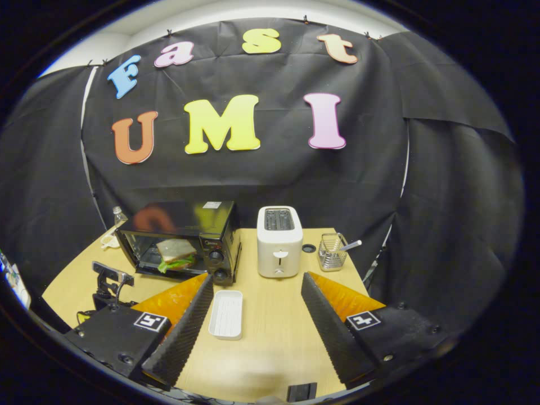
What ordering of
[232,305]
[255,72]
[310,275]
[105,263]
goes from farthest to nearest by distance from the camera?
[255,72] > [105,263] > [232,305] > [310,275]

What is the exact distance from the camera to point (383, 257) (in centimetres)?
90.2

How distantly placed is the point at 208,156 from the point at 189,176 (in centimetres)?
14.6

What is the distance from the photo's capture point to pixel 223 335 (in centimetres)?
27.2

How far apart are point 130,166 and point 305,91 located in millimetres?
980

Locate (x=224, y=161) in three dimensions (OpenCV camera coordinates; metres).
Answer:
(-0.198, -0.209, 0.762)

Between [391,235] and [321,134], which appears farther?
[391,235]

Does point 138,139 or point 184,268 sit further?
point 138,139

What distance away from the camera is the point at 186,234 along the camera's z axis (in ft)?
1.264

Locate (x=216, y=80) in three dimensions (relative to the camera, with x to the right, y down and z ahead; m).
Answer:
(-0.224, -0.646, 0.628)

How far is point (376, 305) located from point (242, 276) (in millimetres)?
477

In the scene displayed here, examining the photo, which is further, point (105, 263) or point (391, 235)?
point (391, 235)

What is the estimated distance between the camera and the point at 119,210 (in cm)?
46.8

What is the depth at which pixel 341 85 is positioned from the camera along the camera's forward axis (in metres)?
0.615

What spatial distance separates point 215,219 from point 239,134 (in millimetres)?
467

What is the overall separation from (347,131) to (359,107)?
16.5 cm

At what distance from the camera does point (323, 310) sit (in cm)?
8.9

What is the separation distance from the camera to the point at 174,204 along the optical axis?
1.848 feet

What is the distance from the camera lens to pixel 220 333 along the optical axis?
28.9cm

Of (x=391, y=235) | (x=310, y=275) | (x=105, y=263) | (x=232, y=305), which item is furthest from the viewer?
(x=391, y=235)

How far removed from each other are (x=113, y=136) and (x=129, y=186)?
36.6cm

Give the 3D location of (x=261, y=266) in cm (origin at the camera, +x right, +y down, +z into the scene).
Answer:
(-2.0, 20.4, 47.4)

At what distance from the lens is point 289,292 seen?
1.432ft
